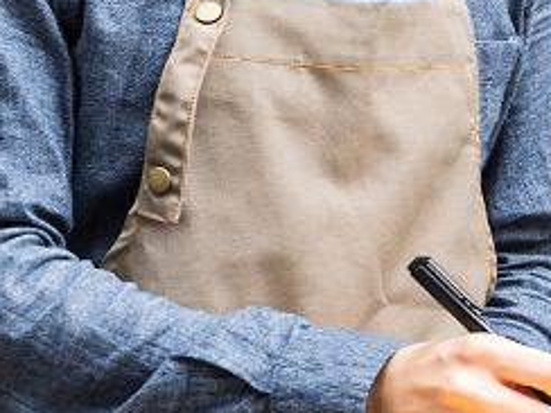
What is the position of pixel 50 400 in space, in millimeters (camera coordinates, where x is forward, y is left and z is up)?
(1494, 152, -131)

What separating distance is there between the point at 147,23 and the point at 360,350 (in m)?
0.28

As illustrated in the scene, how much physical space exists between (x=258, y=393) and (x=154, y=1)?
0.30 metres

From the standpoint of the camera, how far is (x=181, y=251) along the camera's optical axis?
156cm

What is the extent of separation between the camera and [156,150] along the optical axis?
5.11 ft

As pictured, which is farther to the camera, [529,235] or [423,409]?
[529,235]

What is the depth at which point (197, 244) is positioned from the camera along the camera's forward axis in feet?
5.14

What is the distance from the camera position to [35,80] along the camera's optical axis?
1.52 meters

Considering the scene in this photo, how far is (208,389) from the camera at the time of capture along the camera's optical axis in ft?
4.81

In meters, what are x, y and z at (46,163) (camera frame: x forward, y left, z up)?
(1.52, 0.16, 0.03)

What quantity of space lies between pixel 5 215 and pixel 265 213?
0.20 meters

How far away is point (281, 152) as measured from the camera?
5.18ft

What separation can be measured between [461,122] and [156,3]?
0.85ft

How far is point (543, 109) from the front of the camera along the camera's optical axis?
177 centimetres

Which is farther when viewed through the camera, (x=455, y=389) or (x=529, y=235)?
(x=529, y=235)

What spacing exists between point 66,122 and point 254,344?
219mm

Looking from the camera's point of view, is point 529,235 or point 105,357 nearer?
point 105,357

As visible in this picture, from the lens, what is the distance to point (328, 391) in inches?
57.3

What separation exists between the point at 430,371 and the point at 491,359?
0.05 m

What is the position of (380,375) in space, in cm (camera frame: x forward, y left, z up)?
(147, -7, -11)

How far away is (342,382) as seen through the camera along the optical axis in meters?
1.46
